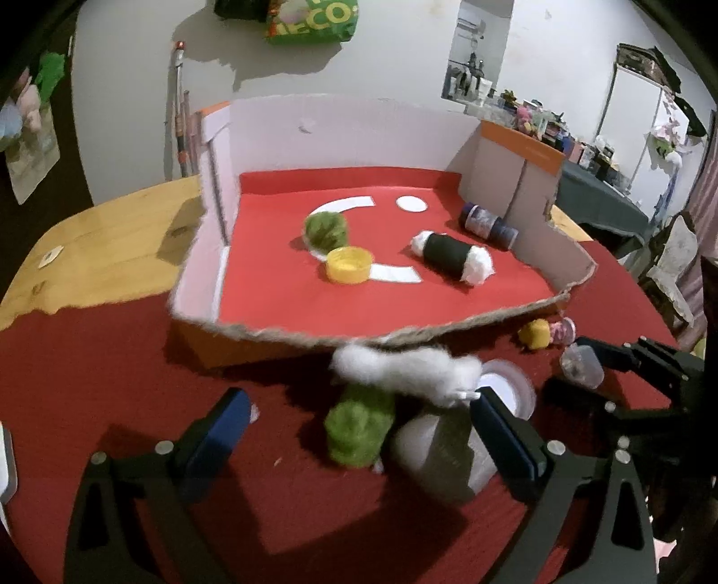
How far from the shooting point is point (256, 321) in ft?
0.497

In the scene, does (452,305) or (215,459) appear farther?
(452,305)

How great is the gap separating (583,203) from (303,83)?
1.185 m

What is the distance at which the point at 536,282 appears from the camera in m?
0.199

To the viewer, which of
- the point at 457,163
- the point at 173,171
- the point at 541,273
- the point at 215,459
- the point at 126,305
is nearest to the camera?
the point at 215,459

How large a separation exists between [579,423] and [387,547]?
143 mm

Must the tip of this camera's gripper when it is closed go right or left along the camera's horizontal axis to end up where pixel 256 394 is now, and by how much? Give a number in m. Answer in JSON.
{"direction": "left", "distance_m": 0.053}

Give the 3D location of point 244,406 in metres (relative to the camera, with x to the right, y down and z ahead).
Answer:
(-0.047, 0.039, 0.101)

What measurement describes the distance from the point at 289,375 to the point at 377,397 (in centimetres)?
5.4

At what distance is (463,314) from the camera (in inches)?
6.80

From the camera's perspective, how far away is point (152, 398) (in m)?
0.116

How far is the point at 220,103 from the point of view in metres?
0.154

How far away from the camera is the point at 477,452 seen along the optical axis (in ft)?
0.325

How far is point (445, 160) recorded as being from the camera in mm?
279

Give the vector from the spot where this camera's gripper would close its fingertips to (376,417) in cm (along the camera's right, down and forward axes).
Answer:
(0.7, 0.7, -2.8)

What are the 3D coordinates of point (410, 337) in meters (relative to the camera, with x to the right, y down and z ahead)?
(0.021, 0.011, 0.112)

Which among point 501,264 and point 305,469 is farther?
point 501,264

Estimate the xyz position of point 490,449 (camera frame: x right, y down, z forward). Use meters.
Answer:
(0.048, 0.051, 0.084)

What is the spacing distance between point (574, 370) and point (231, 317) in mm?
231

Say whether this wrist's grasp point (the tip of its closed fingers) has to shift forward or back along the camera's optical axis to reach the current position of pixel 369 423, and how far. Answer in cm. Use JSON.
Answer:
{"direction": "back", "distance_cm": 3.0}

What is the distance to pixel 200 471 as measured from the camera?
0.206 feet

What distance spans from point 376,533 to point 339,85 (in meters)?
1.288

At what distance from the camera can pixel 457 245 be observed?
0.634 ft

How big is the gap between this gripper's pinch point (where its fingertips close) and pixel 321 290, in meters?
0.070

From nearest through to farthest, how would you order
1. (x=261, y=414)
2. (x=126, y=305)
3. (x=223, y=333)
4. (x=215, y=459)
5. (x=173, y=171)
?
(x=215, y=459) → (x=223, y=333) → (x=261, y=414) → (x=126, y=305) → (x=173, y=171)

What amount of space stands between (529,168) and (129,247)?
40.7 cm

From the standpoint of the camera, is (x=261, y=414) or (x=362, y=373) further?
(x=261, y=414)
